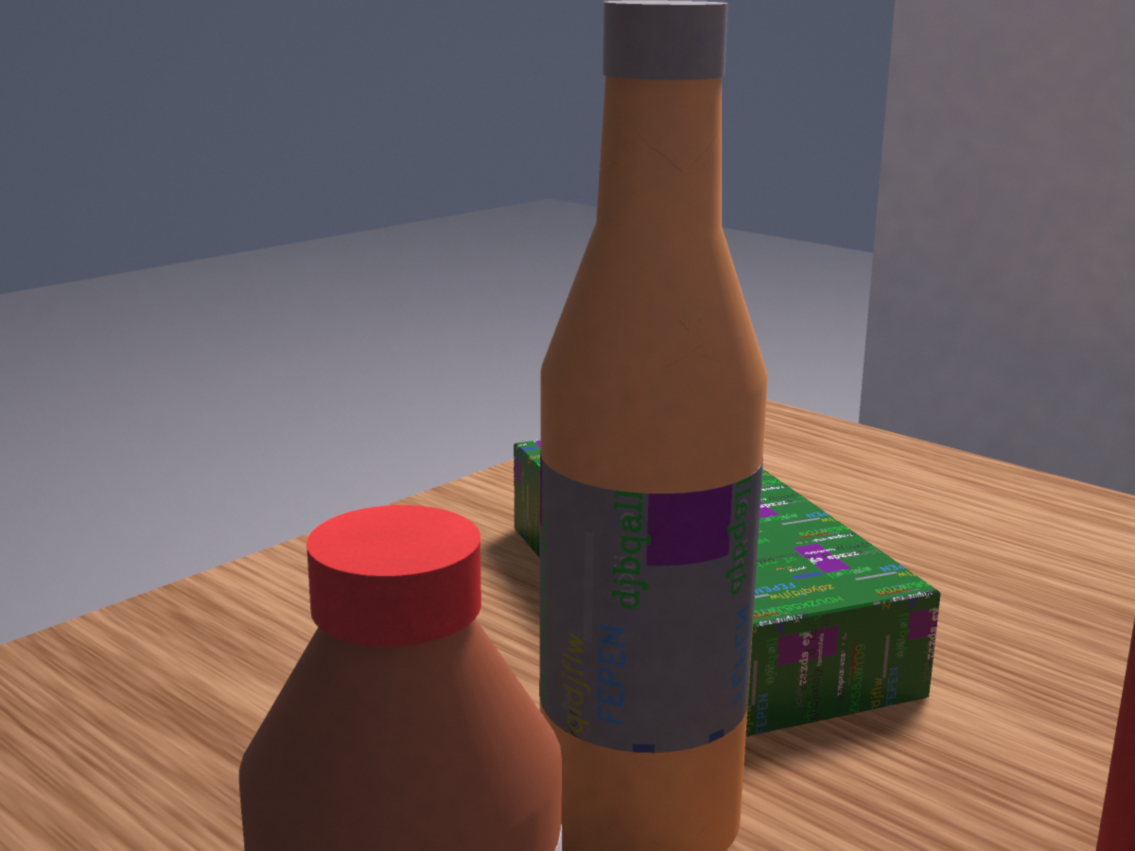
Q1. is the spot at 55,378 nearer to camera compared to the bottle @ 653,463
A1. Nope

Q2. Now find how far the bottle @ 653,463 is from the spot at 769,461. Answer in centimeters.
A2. 35.8

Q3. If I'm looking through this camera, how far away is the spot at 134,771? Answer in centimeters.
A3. 41.6

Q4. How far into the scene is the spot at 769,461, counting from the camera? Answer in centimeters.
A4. 67.9

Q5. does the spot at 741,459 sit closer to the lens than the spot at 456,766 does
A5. Nope

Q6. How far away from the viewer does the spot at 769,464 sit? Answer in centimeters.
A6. 67.5

